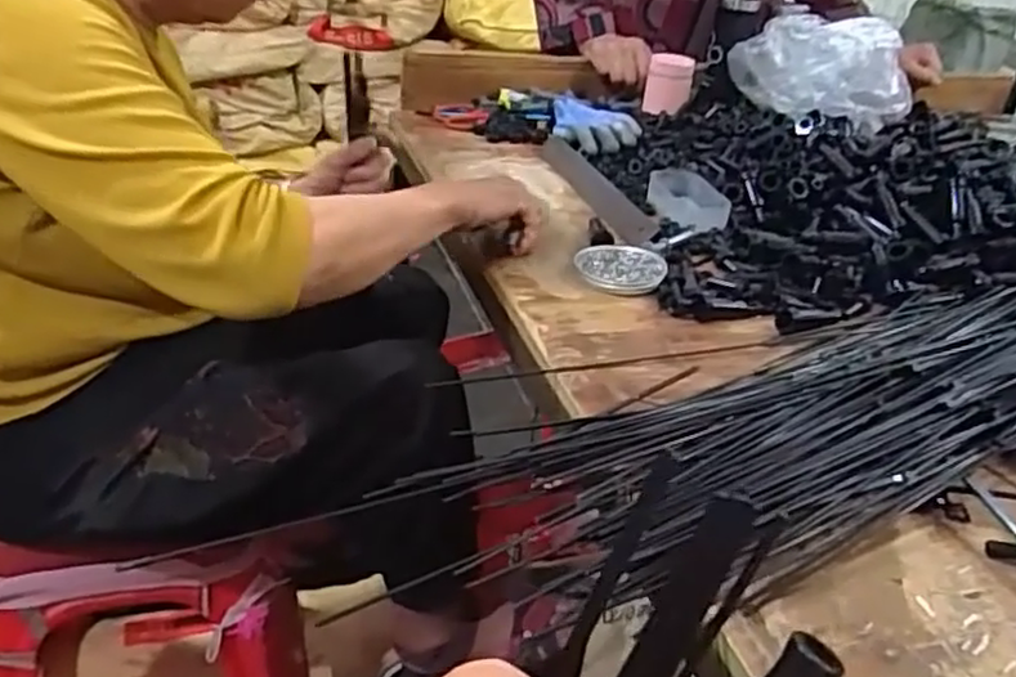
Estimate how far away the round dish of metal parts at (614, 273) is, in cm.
83.4
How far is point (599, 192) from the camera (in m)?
1.016
